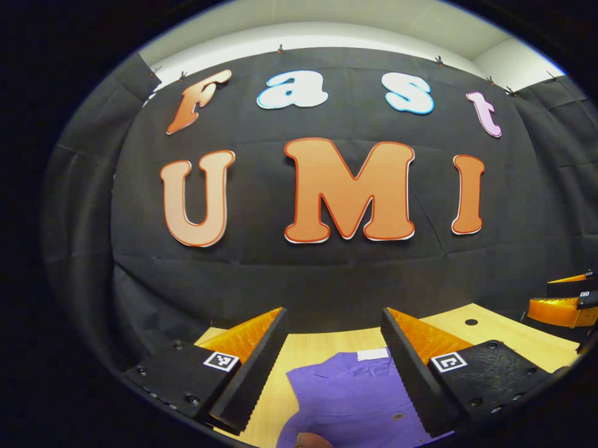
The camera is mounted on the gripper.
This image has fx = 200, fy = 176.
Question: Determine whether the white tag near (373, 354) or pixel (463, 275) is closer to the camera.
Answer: The white tag near (373, 354)

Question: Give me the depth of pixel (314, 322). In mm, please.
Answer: 619 millimetres

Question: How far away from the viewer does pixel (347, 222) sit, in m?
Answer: 0.541 metres

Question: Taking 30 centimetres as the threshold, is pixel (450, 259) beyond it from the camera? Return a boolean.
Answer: True

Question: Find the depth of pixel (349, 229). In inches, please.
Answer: 21.4 inches

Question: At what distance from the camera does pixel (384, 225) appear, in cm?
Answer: 52.9 centimetres

